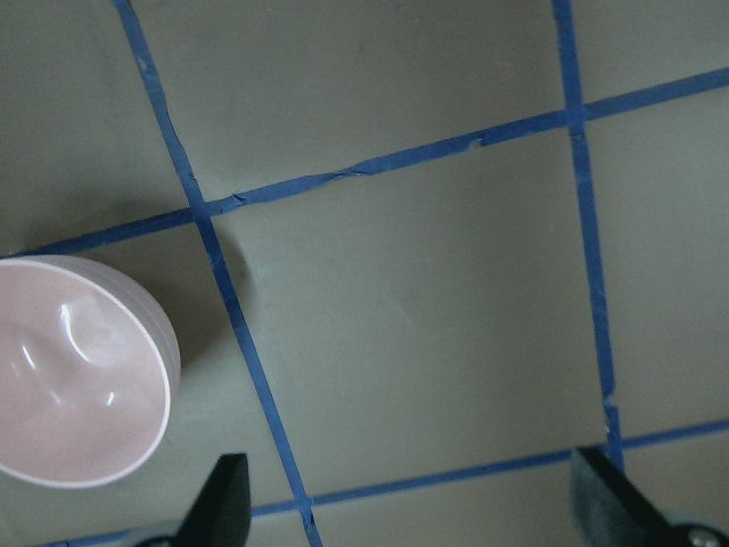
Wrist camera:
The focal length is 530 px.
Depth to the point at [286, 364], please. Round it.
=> 37 centimetres
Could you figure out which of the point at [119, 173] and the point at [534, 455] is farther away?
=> the point at [534, 455]
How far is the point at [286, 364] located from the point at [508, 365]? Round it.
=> 15 centimetres
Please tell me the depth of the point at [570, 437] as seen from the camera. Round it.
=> 38 centimetres
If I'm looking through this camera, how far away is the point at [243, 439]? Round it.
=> 39 centimetres
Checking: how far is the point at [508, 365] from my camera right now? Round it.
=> 36 centimetres
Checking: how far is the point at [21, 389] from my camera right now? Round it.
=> 35 centimetres
